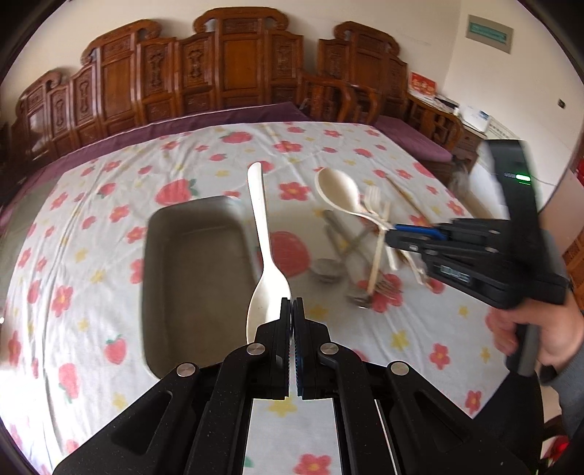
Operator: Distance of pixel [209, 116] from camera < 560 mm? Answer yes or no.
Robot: No
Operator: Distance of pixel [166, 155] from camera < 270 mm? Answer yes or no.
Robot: No
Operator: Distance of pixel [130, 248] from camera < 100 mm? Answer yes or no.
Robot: No
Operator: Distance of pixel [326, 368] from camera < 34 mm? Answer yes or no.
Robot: No
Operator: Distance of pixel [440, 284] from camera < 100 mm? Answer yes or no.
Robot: No
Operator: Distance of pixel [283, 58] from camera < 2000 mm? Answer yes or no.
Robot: Yes
